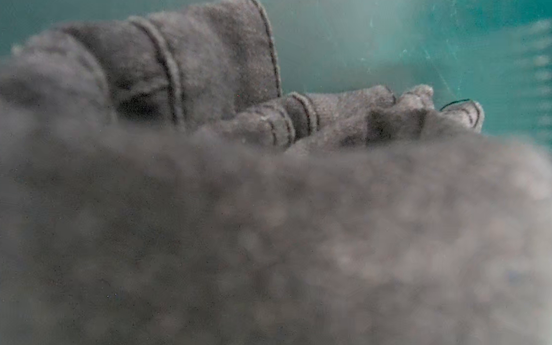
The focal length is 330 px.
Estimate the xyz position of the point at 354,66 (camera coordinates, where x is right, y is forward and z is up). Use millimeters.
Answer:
(31, 130, 39)

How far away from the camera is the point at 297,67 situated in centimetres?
11.9

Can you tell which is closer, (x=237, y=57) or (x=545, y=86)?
(x=237, y=57)

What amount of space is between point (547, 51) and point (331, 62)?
160mm

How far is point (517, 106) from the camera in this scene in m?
0.187

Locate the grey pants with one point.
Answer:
(222, 250)

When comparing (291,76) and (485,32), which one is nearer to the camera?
(291,76)

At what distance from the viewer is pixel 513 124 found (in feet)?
0.615

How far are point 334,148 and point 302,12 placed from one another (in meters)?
0.047

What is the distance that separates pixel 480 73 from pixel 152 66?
16.4 centimetres

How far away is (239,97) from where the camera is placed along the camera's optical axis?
10.2 centimetres

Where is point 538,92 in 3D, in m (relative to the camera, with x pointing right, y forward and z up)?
(0.157, 0.195, 0.044)

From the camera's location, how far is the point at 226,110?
0.323 feet

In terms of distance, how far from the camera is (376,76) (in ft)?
0.446

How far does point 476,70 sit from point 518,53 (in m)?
0.038

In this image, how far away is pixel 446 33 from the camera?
0.510ft

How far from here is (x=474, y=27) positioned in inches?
6.46

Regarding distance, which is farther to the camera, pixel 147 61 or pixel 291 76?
pixel 291 76
